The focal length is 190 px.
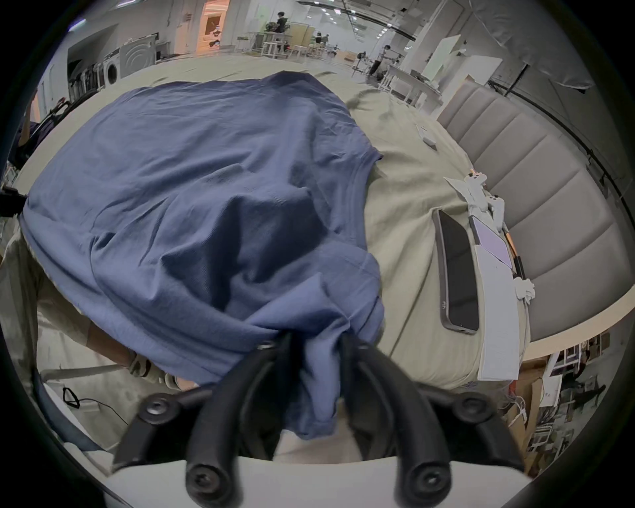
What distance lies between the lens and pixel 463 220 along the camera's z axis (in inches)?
10.38

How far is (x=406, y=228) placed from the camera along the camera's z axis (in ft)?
0.636

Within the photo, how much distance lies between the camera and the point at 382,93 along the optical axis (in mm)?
617

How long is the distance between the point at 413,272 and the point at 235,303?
0.519 feet

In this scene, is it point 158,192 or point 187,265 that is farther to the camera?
point 158,192

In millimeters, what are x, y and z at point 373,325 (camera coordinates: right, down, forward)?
(38, 48, 118)

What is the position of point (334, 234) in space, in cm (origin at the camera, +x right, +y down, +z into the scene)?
(1.4, -1.6, 15.2)

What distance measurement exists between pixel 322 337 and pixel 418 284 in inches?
4.54

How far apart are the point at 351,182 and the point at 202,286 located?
171mm

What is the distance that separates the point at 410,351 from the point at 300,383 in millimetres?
97

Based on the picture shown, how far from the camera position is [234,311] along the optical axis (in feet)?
0.354

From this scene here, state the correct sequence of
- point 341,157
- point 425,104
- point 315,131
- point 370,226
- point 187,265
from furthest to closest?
point 425,104 > point 315,131 > point 341,157 > point 370,226 > point 187,265

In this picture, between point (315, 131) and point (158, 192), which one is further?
point (315, 131)

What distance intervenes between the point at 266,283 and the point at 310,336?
4.5cm

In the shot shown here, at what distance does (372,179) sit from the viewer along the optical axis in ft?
0.713

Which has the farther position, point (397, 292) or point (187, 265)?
point (397, 292)

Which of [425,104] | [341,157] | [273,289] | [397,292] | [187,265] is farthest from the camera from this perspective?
[425,104]

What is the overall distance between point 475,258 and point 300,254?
0.903ft

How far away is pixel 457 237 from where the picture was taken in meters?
0.217

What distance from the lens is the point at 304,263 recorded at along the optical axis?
130mm

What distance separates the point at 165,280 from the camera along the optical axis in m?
0.085

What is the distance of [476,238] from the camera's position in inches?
10.00

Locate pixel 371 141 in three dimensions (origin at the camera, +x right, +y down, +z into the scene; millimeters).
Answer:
(91, -192, 275)
